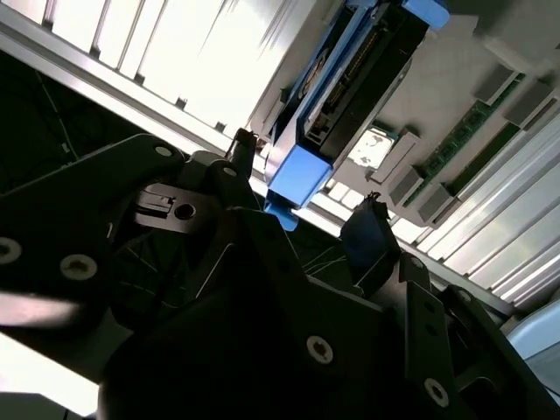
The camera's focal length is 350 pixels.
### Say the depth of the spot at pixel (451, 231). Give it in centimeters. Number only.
36.3

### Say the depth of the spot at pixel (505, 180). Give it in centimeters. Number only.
33.0

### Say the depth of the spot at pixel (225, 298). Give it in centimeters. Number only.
7.6

